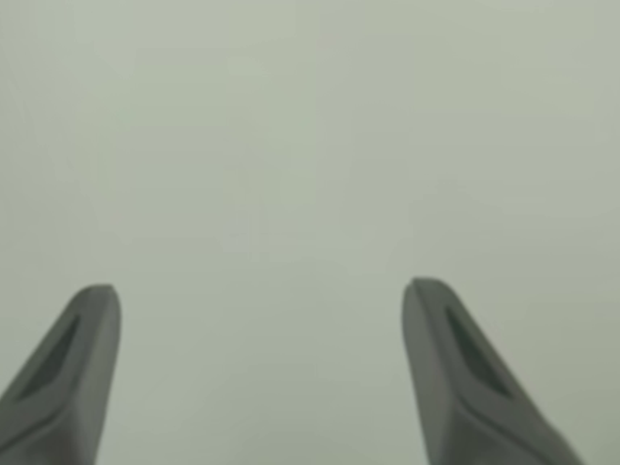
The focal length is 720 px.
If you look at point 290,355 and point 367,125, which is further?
point 290,355

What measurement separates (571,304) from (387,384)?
4.28 inches

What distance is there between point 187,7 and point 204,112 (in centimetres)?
5.2

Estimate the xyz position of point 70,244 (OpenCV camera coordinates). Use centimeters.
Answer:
(-14.6, 0.7, 42.4)

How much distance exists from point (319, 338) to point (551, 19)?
202 millimetres

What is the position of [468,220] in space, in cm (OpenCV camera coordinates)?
(7.9, -0.6, 37.7)

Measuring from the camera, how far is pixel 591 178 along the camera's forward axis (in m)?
0.359

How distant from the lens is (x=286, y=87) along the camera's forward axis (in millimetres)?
367

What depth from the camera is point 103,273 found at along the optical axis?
16.82 inches

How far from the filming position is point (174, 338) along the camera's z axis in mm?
437

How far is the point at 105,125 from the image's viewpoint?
39.2 cm

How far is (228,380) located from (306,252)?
10.3cm

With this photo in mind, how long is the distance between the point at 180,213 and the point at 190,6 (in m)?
0.112

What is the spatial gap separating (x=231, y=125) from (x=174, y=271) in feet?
0.317

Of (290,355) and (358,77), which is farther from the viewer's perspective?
(290,355)

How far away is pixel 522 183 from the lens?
366 mm

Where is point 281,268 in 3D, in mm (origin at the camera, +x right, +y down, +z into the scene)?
(-16, 20, 406)

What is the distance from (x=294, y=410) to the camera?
1.446 ft

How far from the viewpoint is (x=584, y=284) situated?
14.91 inches

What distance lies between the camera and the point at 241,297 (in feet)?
1.368
